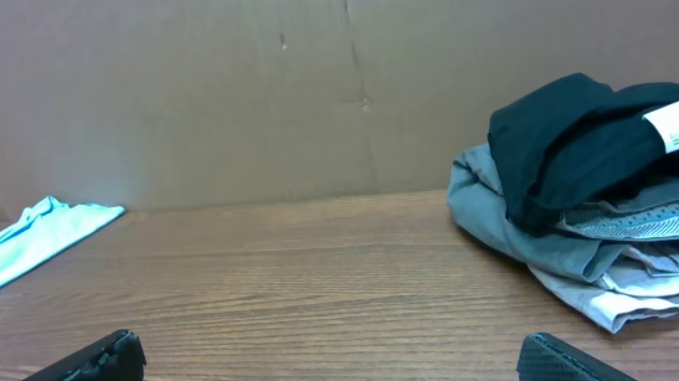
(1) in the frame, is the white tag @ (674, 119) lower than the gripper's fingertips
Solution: no
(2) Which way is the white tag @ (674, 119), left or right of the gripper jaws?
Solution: right
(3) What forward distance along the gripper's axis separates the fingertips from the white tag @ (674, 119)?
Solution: approx. 21.4 cm
